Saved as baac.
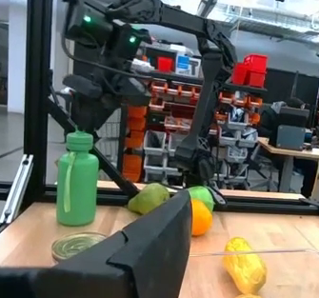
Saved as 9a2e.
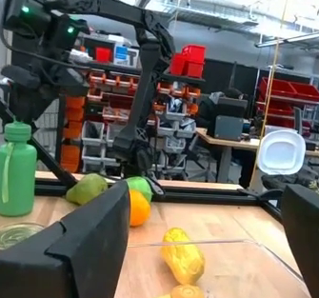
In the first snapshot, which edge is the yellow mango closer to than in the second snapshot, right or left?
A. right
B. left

A. right

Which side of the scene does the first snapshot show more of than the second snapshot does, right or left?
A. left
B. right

A. left

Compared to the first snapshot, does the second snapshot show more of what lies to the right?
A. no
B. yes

B. yes

